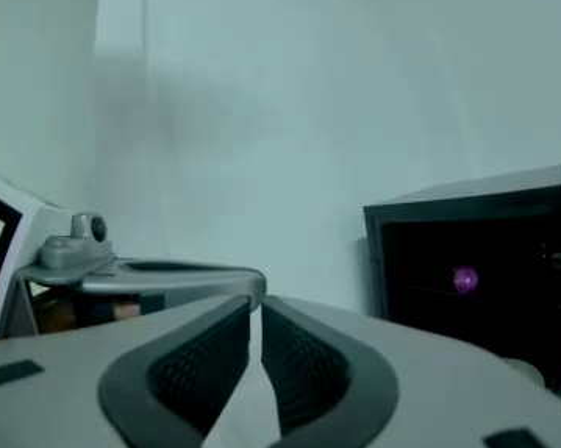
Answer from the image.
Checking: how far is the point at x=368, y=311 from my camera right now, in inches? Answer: 25.1in.
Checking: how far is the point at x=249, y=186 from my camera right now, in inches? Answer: 18.0in.
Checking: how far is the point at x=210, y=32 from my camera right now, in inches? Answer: 16.0in.
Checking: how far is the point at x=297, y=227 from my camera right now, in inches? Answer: 20.3in.
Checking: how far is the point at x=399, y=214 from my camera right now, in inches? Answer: 15.9in.
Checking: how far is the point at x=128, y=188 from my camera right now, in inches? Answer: 13.4in.
